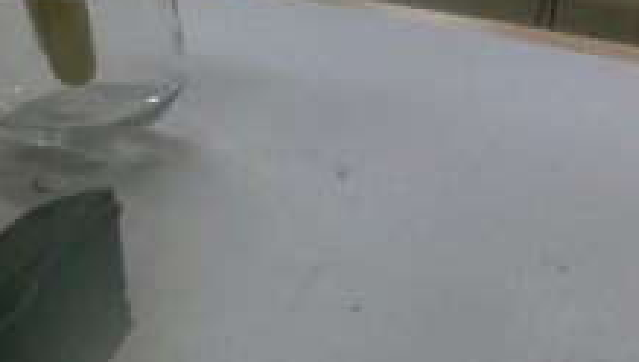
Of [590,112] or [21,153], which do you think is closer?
[21,153]

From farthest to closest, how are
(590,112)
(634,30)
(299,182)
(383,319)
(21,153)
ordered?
(634,30) > (590,112) > (21,153) > (299,182) > (383,319)

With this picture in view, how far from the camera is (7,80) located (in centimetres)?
24.6

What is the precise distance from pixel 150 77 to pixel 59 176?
67 mm

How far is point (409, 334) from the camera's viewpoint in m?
0.20

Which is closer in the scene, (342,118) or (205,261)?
(205,261)

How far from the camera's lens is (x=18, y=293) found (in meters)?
0.07

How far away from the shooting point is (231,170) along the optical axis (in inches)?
11.35

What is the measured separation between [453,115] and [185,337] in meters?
0.19

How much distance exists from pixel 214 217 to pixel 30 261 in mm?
186

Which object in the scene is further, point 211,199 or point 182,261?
point 211,199

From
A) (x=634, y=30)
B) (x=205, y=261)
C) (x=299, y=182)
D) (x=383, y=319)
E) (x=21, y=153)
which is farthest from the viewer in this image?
(x=634, y=30)

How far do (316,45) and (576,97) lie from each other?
171mm

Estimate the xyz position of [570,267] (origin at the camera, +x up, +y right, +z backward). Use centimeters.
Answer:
(-3.1, 9.0, -22.3)

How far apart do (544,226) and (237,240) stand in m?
0.12

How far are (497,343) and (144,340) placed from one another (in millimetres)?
109

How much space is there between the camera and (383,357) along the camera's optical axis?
19.0 cm

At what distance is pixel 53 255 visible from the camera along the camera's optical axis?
73 mm

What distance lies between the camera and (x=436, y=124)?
325mm

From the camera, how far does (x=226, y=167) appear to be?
29.0 centimetres

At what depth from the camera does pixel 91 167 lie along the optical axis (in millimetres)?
293

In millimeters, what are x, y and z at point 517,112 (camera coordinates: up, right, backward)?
(37, 107, -335)

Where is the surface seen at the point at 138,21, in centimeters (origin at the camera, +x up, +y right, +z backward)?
(6.1, -6.9, -24.7)
